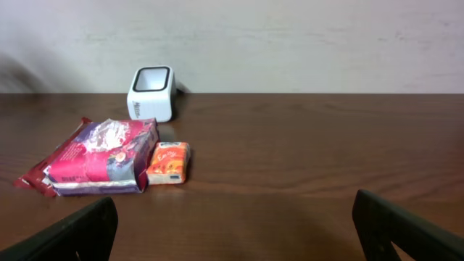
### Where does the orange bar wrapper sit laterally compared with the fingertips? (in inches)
left: 3.4 inches

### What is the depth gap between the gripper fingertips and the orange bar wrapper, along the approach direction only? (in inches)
8.8 inches

